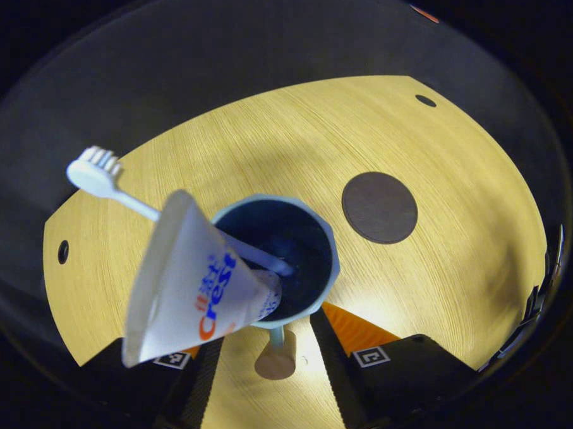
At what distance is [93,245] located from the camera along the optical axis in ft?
1.073

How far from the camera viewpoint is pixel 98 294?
0.919 ft

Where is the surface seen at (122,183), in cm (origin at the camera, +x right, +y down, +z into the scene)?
(-38.6, -9.0, 36.1)

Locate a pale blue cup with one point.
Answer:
[323, 240]

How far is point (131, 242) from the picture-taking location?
0.330 meters

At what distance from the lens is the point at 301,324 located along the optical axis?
0.791ft

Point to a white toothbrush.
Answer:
(95, 174)

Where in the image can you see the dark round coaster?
(379, 207)

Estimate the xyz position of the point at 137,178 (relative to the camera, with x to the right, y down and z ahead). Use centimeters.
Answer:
(-33.6, -9.8, 36.3)

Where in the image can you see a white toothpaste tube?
[187,284]

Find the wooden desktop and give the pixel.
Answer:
[458, 271]

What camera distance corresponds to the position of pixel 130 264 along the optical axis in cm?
31.3

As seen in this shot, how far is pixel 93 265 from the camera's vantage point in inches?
12.15

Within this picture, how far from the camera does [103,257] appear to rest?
1.038 ft

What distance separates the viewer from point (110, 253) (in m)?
0.321
